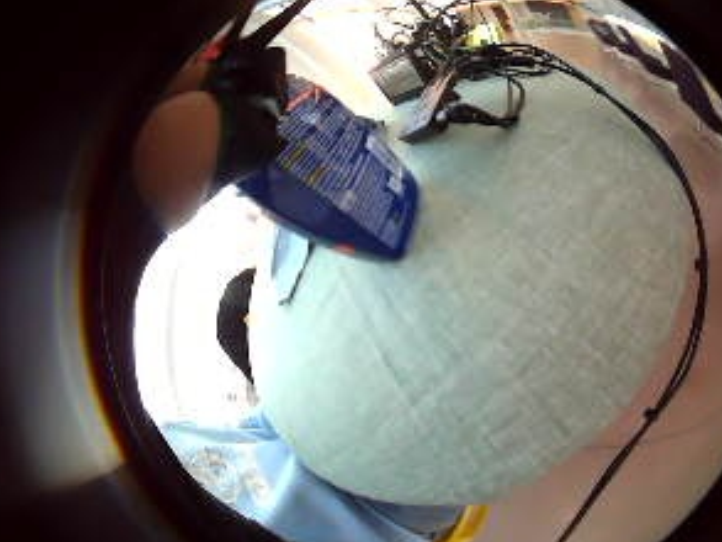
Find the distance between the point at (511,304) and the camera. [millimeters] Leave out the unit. 84
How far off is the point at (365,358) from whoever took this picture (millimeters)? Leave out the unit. 149
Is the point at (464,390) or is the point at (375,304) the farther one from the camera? point at (375,304)
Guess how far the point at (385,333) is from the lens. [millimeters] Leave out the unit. 143
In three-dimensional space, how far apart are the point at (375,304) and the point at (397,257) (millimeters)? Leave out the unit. 42
